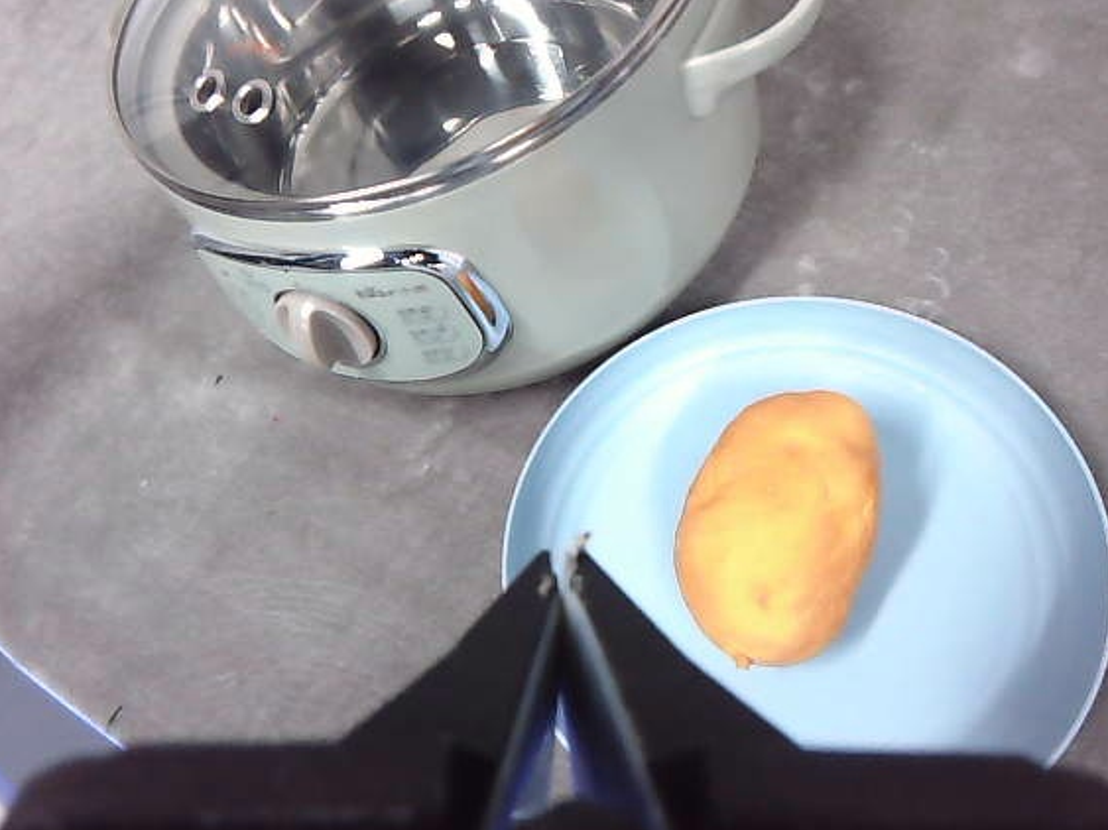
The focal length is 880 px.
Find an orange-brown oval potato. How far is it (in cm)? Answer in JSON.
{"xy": [780, 514], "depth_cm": 27.4}
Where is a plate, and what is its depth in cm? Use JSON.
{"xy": [973, 646], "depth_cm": 29.4}
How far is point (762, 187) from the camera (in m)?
0.41
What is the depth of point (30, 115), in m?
0.61
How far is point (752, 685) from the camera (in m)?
0.31
